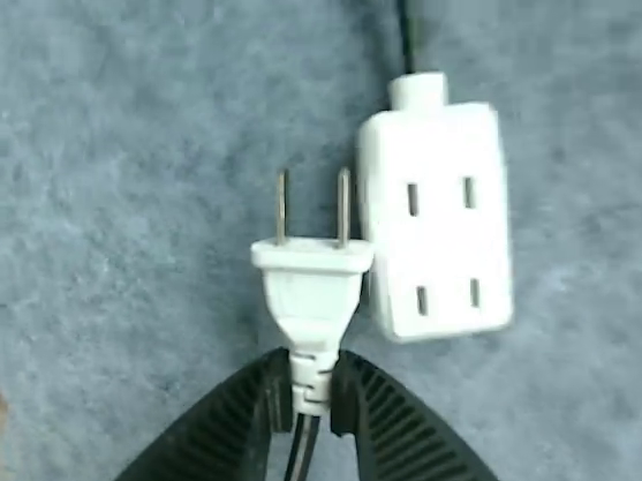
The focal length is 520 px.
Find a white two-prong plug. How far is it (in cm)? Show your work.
Pixel: (314, 276)
Edges: (268, 303), (361, 277)
Apparent size = sqrt((361 - 268)**2 + (303 - 277)**2) = 97 px
True size ~ 2.2 cm
Distance from the camera = focal length * true size / apparent size = 520 * 2.2 / 97 = 11.8 cm
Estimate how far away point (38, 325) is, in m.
0.150
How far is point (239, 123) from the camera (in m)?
0.144
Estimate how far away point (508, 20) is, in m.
0.142
